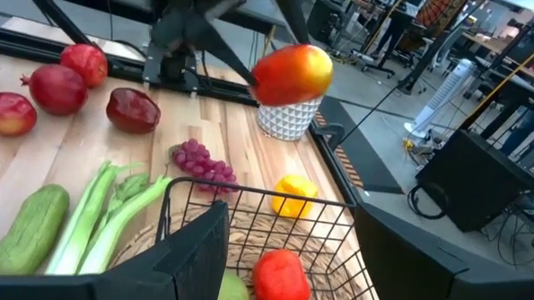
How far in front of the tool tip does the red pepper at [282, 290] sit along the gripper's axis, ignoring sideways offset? 16.6 cm
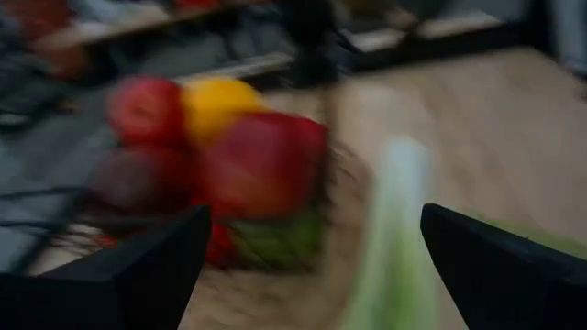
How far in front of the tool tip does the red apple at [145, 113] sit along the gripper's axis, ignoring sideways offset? 18.6 cm
